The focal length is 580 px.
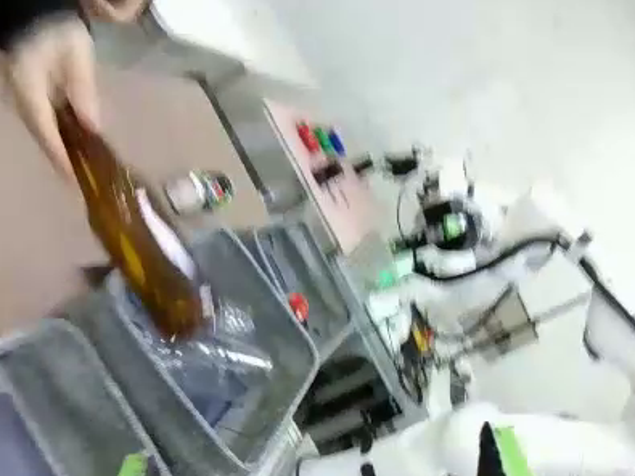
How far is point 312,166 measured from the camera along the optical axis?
6.885ft

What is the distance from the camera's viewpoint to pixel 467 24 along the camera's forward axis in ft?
9.865

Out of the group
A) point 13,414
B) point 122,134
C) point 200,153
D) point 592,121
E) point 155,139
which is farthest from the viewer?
point 592,121

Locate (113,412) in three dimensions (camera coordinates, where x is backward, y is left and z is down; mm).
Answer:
(-429, 163, 137)

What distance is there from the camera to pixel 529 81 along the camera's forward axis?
300.4 cm

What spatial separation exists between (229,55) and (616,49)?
231.3cm

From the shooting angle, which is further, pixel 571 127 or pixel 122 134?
pixel 571 127

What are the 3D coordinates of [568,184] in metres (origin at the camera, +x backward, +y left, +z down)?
(-3.063, -1.403, -0.325)

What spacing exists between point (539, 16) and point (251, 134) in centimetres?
172.9

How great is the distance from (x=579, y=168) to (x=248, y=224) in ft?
8.374

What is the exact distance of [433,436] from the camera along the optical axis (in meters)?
0.937

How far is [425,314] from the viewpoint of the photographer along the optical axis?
226.8cm

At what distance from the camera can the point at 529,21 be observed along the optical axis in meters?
2.920

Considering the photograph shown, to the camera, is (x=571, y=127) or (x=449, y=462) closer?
(x=449, y=462)

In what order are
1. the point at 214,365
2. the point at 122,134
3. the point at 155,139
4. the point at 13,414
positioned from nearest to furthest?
1. the point at 13,414
2. the point at 214,365
3. the point at 122,134
4. the point at 155,139

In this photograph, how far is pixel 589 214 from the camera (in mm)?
3059

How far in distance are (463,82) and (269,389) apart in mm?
2730

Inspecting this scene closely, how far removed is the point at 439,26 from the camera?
9.978 ft

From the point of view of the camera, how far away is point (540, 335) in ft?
10.095

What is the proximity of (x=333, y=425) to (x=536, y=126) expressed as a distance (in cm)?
198.4

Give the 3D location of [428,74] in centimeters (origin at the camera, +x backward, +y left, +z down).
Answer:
(-313.0, -61.6, -91.4)

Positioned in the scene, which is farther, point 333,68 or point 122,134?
point 333,68

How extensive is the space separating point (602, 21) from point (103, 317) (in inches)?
125.64
